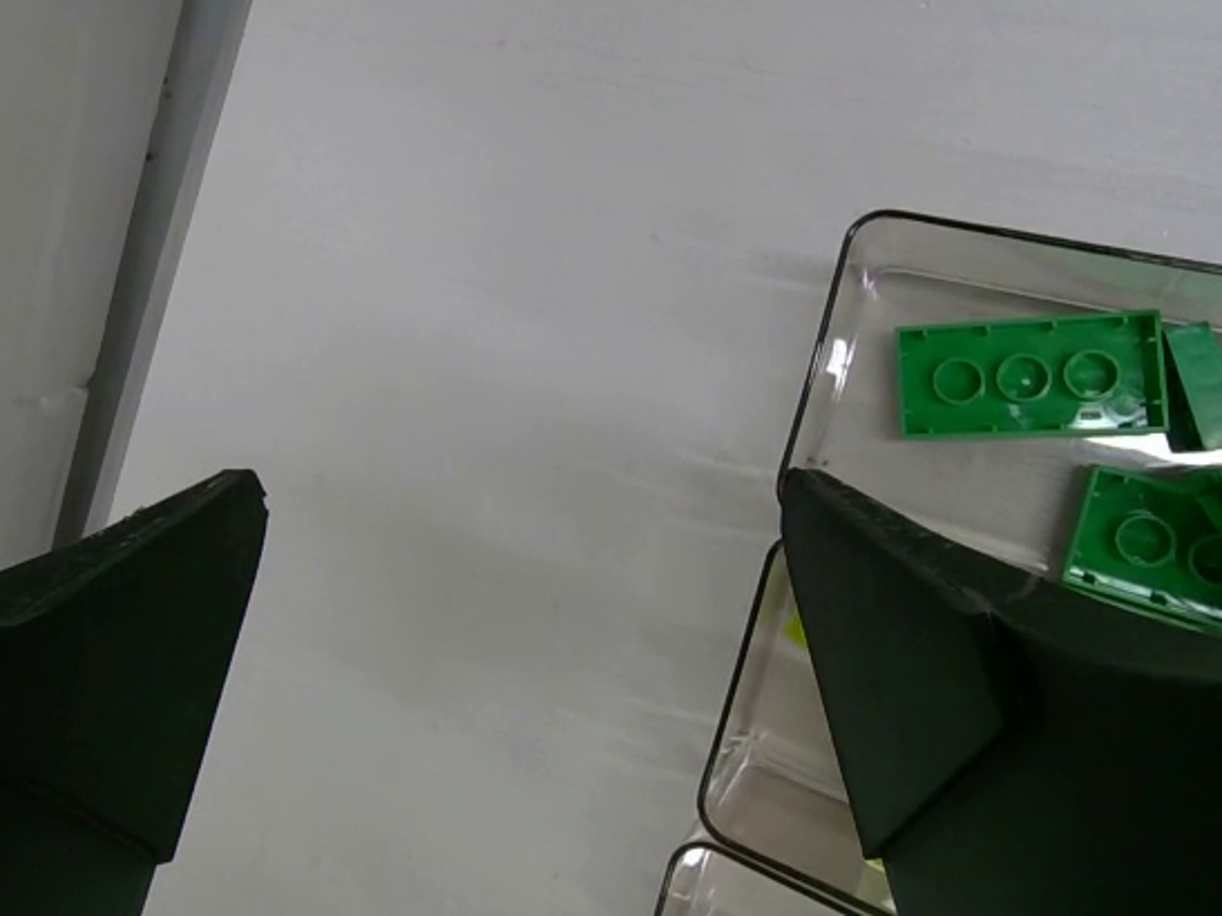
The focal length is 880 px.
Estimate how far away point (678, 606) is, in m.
0.27
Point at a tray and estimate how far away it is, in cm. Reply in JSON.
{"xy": [1001, 497], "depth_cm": 24.0}
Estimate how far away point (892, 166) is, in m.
0.26
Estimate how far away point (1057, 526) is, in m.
0.23
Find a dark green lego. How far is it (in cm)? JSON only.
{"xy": [1046, 374], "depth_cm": 23.0}
